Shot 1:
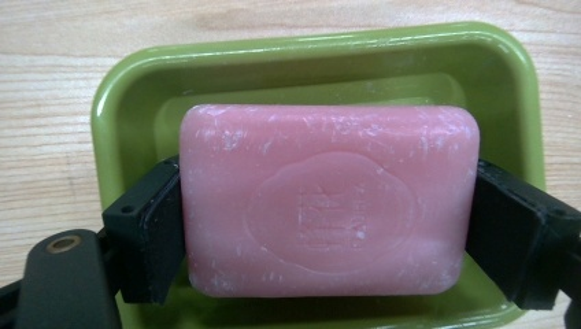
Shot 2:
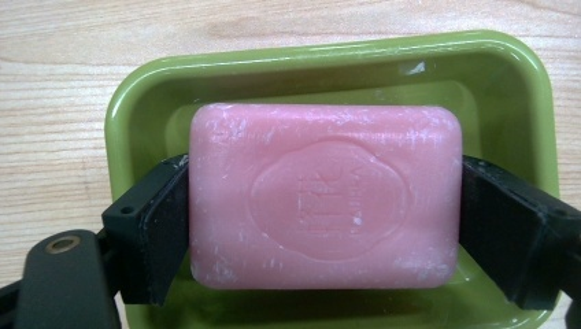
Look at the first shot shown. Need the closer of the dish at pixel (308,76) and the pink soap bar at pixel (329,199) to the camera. The pink soap bar
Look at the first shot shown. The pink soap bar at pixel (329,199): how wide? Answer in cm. 4.8 centimetres
